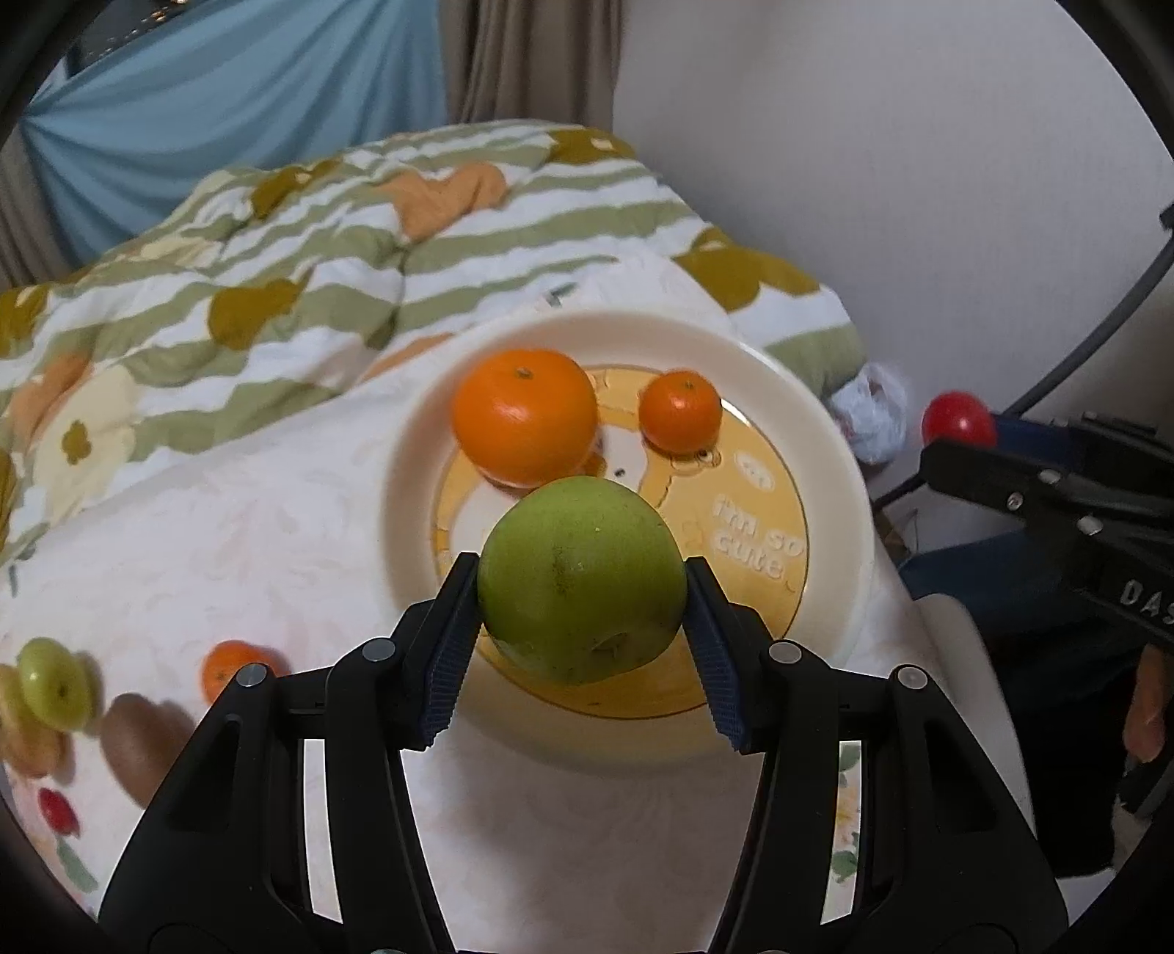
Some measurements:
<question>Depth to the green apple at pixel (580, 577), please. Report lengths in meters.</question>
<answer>0.088 meters</answer>
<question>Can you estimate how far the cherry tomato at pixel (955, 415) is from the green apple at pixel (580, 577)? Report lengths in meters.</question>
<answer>0.130 meters</answer>
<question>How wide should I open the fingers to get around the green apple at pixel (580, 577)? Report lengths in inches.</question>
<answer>1.9 inches</answer>
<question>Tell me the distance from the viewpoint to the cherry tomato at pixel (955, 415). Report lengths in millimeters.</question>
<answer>111 millimeters</answer>
